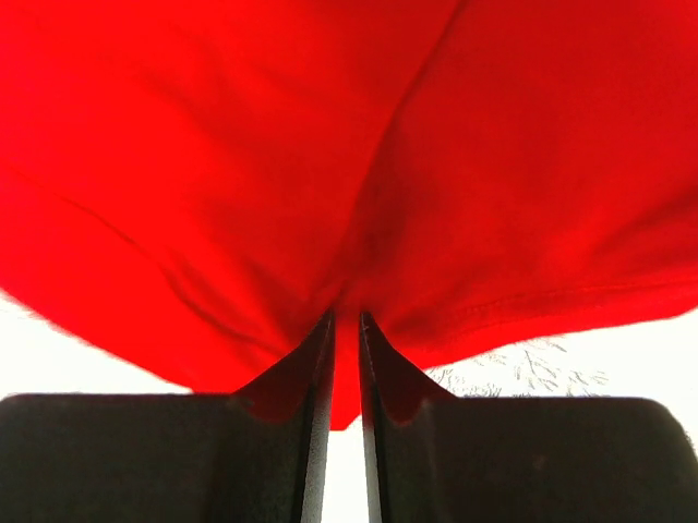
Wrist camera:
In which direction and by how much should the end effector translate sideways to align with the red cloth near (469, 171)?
0.03 m right
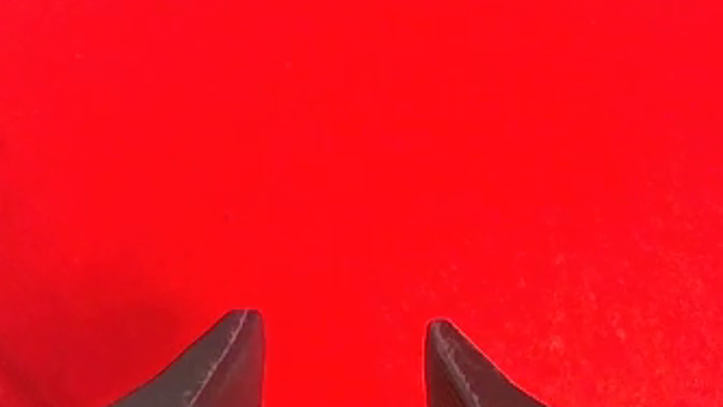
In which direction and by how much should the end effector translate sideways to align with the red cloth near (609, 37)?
0.06 m right
